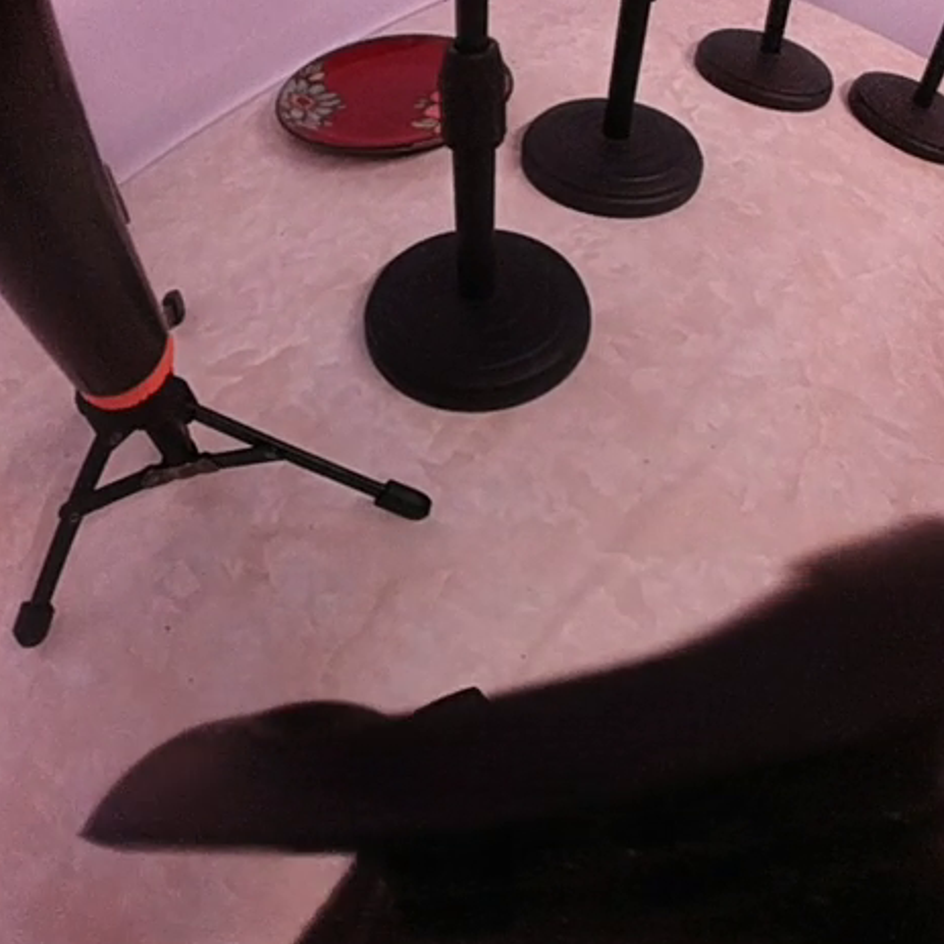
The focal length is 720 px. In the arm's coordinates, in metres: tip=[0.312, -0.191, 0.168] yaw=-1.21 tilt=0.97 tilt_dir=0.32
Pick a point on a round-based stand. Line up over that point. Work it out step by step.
Round-based stand: pixel (451, 351)
Where the gripper would land: (530, 853)
Offset right in the image: about -0.033 m
Offset up in the image: about 0.209 m
Image right, in the arm's axes = (cos(yaw), sin(yaw)) = (cos(-1.21), sin(-1.21)) = (0.353, -0.936)
Image up, in the arm's axes = (-sin(yaw), cos(yaw)) = (0.936, 0.353)
Move = offset right * image right + offset up * image up = -0.033 * (0.353, -0.936) + 0.209 * (0.936, 0.353) = (0.184, 0.105) m
Goal = tip + move = (0.312, -0.191) + (0.184, 0.105) = (0.496, -0.086) m
Distance to move = sqrt(0.184^2 + 0.105^2) = 0.212 m
Lined up already (within 0.02 m)? 0.212 >= 0.02, so no
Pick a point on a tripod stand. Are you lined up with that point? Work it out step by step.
Tripod stand: pixel (166, 414)
Where the gripper would land: (530, 853)
Offset right in the image: about -0.135 m
Offset up in the image: about 0.144 m
Image right, in the arm's axes = (cos(yaw), sin(yaw)) = (cos(-1.21), sin(-1.21)) = (0.353, -0.936)
Image up, in the arm's axes = (-sin(yaw), cos(yaw)) = (0.936, 0.353)
Move = offset right * image right + offset up * image up = -0.135 * (0.353, -0.936) + 0.144 * (0.936, 0.353) = (0.087, 0.177) m
Goal = tip + move = (0.312, -0.191) + (0.087, 0.177) = (0.399, -0.014) m
Distance to move = sqrt(0.087^2 + 0.177^2) = 0.197 m
Lined up (within 0.02 m)? 0.197 >= 0.02, so no
